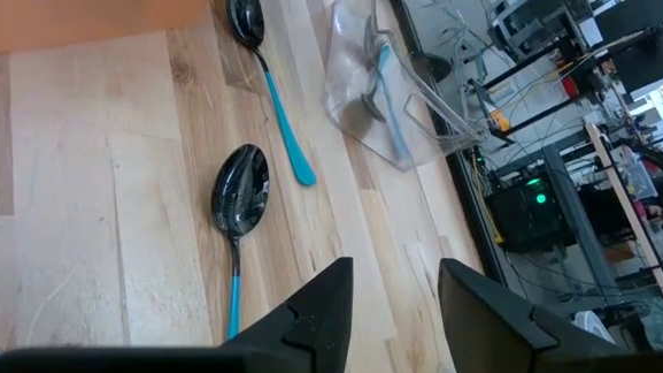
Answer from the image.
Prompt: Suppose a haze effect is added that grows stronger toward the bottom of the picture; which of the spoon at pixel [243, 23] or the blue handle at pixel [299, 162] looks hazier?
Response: the blue handle

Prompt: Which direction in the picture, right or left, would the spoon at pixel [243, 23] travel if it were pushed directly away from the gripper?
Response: left

